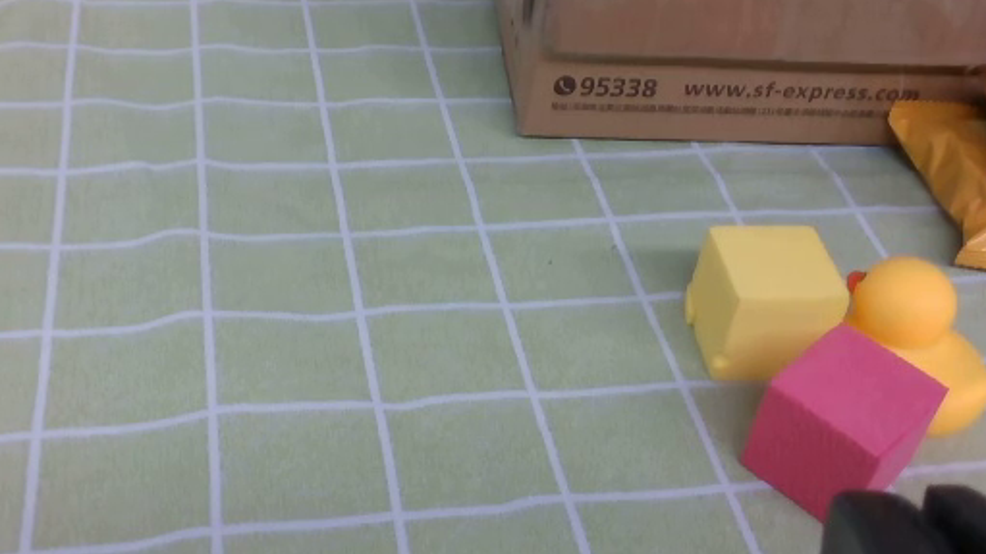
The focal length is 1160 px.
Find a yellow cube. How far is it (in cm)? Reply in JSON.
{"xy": [765, 294], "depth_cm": 35.4}
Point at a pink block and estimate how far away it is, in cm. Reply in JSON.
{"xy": [842, 417], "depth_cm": 31.8}
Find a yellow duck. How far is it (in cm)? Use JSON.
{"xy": [902, 307], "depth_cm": 35.2}
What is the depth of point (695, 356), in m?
0.381
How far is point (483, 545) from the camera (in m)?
0.317
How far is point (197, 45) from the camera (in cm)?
48.8
